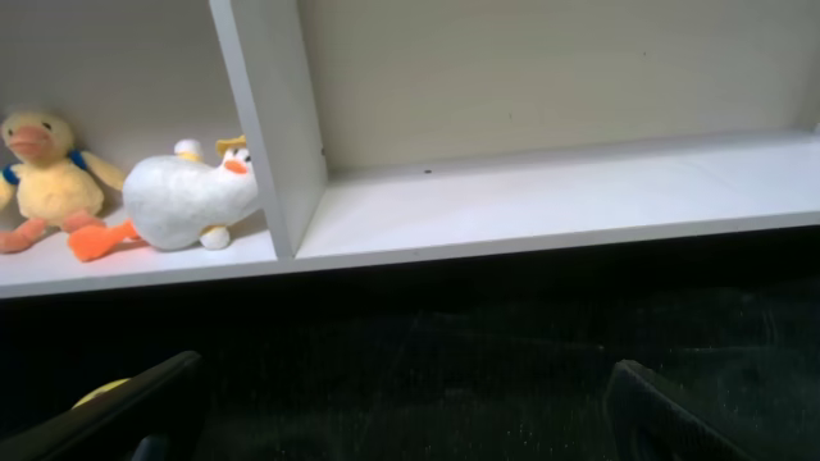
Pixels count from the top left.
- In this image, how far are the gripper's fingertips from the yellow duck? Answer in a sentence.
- From the end effector fingertips to the yellow duck it is 17.2 inches.
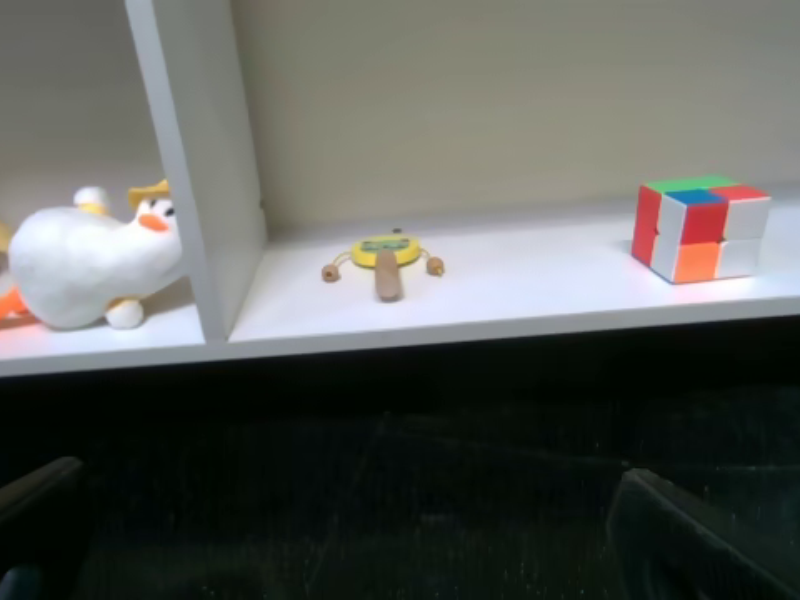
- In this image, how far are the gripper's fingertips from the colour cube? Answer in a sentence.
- From the end effector fingertips to the colour cube it is 11.5 inches.
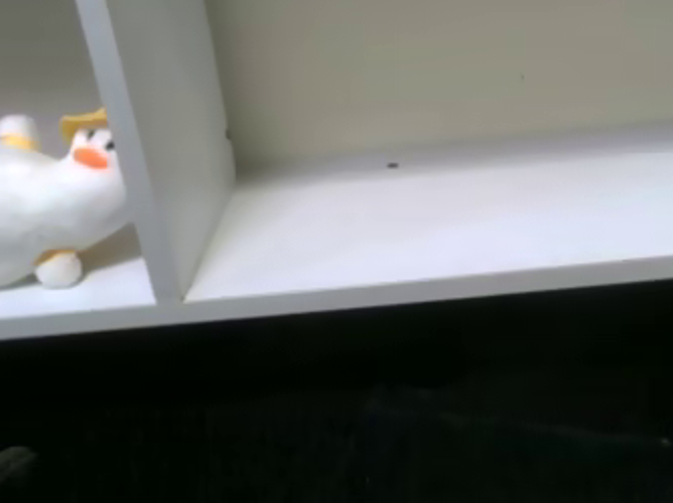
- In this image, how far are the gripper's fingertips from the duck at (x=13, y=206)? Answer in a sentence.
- From the end effector fingertips to the duck at (x=13, y=206) it is 11.1 inches.
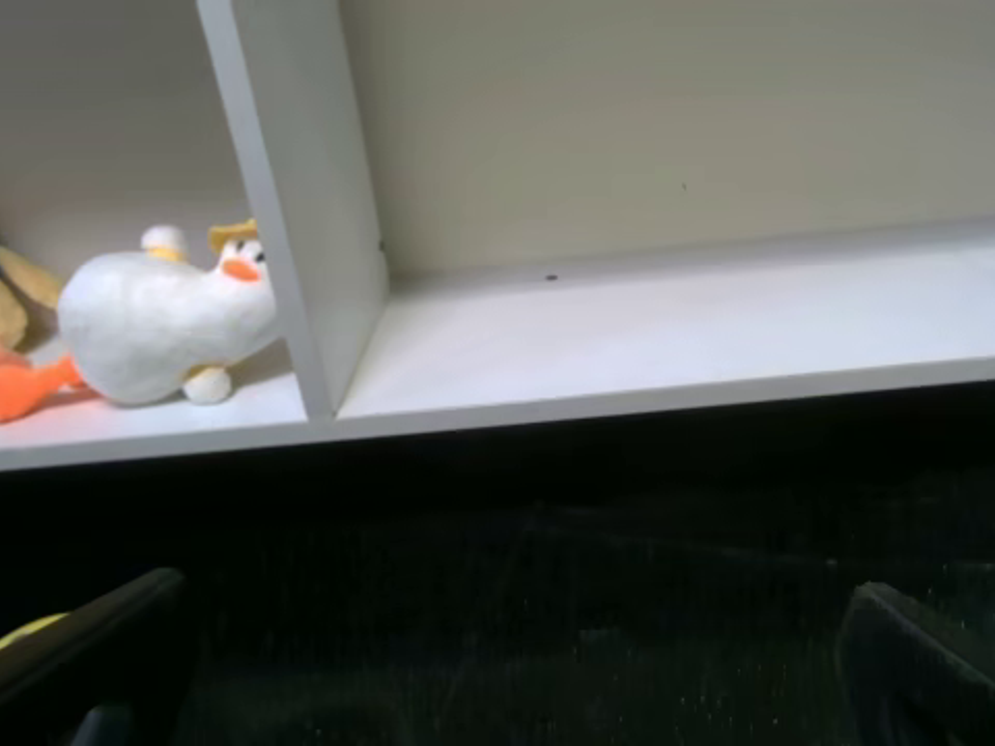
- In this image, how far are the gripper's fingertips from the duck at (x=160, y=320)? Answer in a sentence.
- From the end effector fingertips to the duck at (x=160, y=320) it is 11.1 inches.
